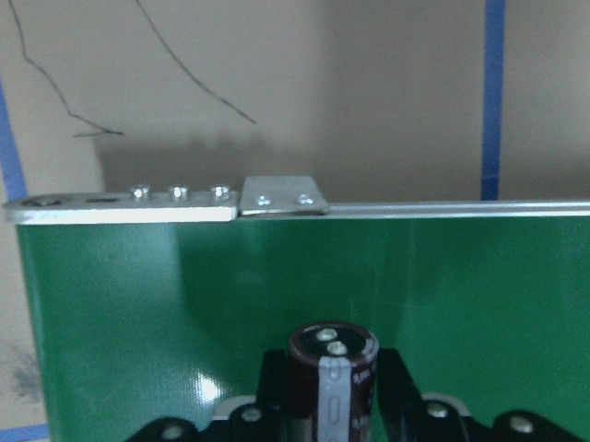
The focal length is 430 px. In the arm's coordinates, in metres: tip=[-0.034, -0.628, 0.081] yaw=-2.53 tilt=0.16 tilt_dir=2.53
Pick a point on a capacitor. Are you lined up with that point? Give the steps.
Capacitor: at (324, 354)
Going straight down, the gripper lands at: (330, 375)
Error right in the picture ≈ -0.005 m
Error up in the picture ≈ 0.022 m
Picture right, in the arm's axes = (cos(yaw), sin(yaw)) = (cos(-2.53), sin(-2.53)) = (-0.819, -0.574)
Picture up, in the arm's axes = (-sin(yaw), cos(yaw)) = (0.574, -0.819)
Move = error right × picture right + error up × picture up = -0.005 × (-0.819, -0.574) + 0.022 × (0.574, -0.819) = (0.017, -0.015) m
Target = tip + move = (-0.034, -0.628) + (0.017, -0.015) = (-0.017, -0.643) m
Distance to move = √(0.017² + (-0.015)²) = 0.023 m
Lined up (within 0.02 m)? 0.023 ≥ 0.02, so no
